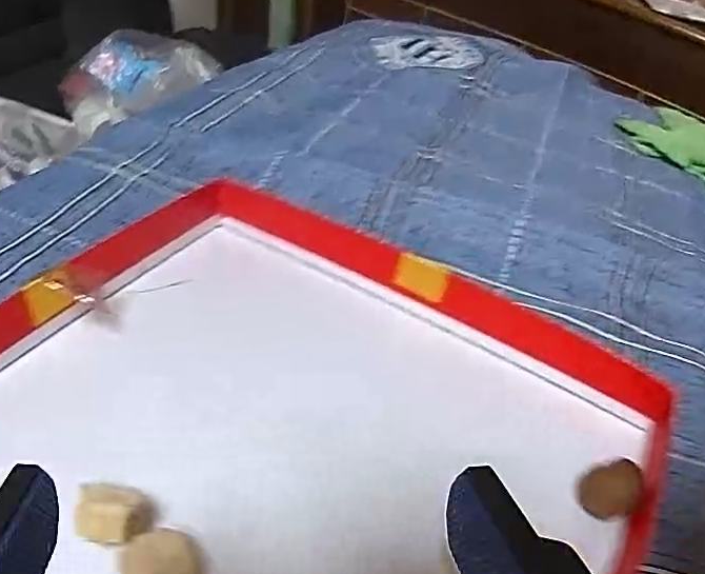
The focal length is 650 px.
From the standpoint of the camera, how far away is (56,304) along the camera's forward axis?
0.876 feet

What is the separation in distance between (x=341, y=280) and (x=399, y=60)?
0.368 metres

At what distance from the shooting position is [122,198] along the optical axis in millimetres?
365

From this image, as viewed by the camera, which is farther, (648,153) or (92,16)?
(92,16)

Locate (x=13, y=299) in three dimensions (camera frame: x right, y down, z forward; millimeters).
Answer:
(-141, 5, 245)

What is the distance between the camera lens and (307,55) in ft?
1.940

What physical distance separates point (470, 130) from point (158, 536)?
16.78 inches

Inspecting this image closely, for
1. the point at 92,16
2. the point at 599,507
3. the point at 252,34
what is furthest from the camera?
the point at 252,34

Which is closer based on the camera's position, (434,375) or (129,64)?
(434,375)

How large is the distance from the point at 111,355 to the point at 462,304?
6.50 inches

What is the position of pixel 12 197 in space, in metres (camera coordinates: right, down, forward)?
(-0.202, -0.056, 0.348)

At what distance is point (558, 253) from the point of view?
1.242 ft

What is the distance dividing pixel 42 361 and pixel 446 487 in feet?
0.582

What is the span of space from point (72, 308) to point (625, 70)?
83.2cm

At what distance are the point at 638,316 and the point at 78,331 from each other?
30.5 centimetres

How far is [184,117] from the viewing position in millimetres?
454

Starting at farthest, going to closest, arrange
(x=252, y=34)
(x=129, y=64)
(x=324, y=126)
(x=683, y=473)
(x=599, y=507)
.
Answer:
1. (x=252, y=34)
2. (x=129, y=64)
3. (x=324, y=126)
4. (x=683, y=473)
5. (x=599, y=507)

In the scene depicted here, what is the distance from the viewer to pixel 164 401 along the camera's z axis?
252 millimetres

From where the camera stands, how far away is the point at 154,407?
0.817ft

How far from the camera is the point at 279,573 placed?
0.660 ft

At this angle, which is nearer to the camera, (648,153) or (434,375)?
(434,375)

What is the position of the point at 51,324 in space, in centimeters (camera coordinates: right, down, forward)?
(-13.4, 1.7, 26.6)

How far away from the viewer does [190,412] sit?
0.250 metres
